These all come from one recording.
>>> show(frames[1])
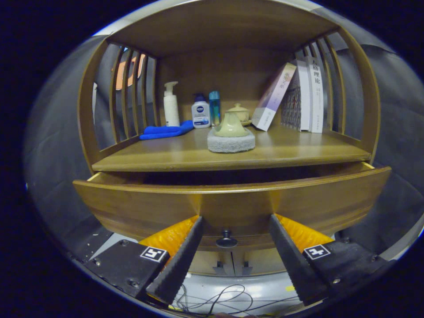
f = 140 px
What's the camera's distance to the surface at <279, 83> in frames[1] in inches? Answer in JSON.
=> {"value_in": 11.0}
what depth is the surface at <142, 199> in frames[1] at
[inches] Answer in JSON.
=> {"value_in": 5.5}
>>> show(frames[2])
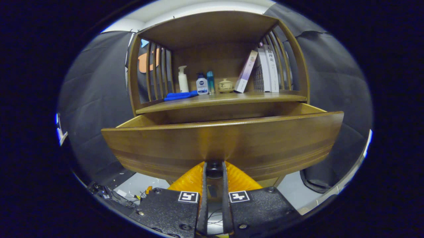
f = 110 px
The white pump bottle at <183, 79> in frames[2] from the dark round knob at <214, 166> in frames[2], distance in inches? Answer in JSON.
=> {"value_in": 20.1}
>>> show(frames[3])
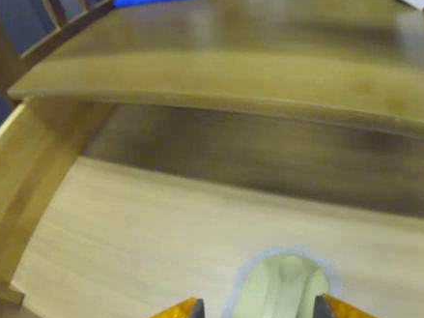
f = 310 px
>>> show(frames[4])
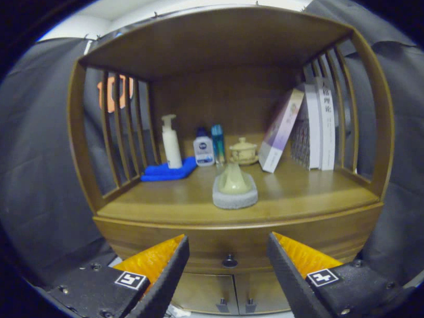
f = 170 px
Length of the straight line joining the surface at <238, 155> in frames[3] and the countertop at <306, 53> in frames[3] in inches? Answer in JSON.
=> {"value_in": 5.5}
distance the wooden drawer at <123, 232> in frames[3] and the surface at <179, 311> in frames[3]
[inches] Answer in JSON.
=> {"value_in": 6.2}
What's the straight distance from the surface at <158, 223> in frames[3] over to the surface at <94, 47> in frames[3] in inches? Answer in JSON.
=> {"value_in": 7.8}
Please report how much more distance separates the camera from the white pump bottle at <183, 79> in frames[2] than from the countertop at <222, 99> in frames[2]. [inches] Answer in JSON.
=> {"value_in": 9.4}
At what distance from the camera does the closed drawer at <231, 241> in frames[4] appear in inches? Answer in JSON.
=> {"value_in": 8.1}
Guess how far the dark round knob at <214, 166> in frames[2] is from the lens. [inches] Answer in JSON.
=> {"value_in": 4.8}
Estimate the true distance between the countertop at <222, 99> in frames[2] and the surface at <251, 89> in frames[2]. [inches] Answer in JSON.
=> {"value_in": 14.6}
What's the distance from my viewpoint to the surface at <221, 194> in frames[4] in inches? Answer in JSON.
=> {"value_in": 9.9}
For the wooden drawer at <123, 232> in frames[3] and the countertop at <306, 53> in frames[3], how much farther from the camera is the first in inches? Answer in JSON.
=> {"value_in": 3.4}
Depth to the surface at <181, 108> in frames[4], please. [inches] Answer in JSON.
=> {"value_in": 21.2}
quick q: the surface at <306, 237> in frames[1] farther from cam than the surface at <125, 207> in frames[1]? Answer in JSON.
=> {"value": false}
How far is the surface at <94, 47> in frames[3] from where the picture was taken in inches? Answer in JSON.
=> {"value_in": 10.5}
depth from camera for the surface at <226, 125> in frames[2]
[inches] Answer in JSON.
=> {"value_in": 4.6}
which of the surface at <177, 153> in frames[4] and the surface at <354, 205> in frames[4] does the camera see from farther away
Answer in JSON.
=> {"value": "surface at <177, 153> in frames[4]"}
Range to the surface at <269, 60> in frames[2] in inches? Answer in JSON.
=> {"value_in": 13.5}
